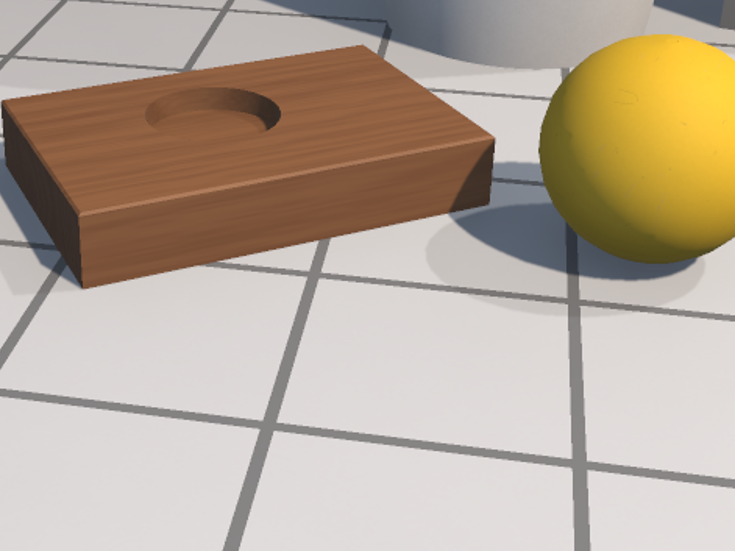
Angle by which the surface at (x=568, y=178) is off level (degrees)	88
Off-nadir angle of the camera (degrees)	60
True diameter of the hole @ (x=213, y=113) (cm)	2.6
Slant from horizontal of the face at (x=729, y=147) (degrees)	63
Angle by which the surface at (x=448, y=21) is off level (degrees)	82
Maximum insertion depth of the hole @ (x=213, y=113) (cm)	0.5
